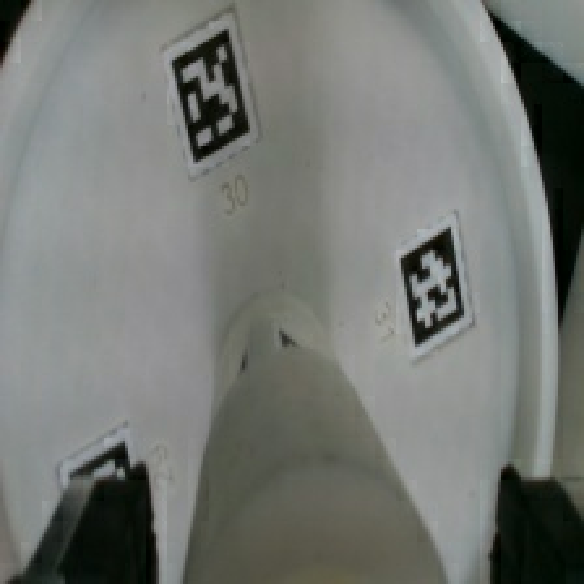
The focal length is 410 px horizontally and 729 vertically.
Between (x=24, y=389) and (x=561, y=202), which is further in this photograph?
(x=561, y=202)

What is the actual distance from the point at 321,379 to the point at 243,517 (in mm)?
28

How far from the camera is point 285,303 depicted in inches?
5.65

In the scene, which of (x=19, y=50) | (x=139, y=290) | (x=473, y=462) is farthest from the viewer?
(x=473, y=462)

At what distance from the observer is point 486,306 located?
0.156 meters

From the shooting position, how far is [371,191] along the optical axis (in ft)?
0.485

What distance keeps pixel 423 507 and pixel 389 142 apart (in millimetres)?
80

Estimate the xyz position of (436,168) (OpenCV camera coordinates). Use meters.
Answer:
(0.051, -0.024, 0.150)

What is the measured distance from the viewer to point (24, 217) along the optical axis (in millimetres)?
133

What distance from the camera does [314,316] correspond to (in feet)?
0.482

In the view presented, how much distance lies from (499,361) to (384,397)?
4.5 cm

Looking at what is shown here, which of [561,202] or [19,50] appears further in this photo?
[561,202]

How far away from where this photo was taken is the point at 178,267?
0.142 metres

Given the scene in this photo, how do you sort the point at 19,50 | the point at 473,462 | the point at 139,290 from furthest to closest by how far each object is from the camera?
the point at 473,462 > the point at 139,290 > the point at 19,50

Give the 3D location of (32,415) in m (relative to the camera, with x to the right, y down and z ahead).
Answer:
(-0.088, 0.024, 0.139)

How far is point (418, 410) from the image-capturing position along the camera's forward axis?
0.157 metres

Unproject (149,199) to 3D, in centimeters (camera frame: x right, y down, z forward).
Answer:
(-4.9, -1.7, 13.9)

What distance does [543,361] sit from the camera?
0.150 meters

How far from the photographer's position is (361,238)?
0.488 ft

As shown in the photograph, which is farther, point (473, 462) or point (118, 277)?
point (473, 462)

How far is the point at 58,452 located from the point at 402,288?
12.5 cm

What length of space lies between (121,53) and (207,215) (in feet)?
0.129
